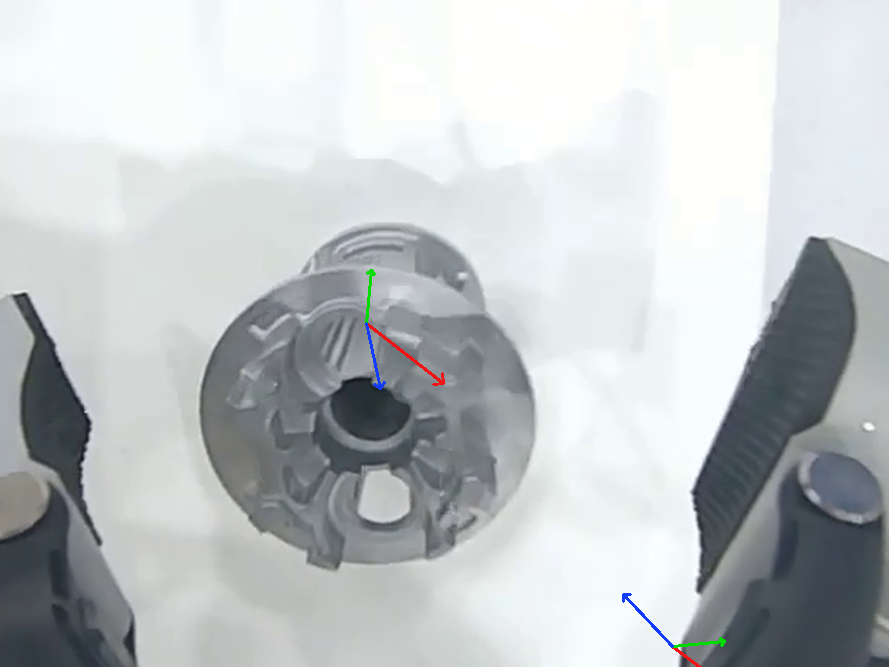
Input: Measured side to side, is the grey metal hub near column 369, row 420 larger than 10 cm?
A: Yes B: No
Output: B
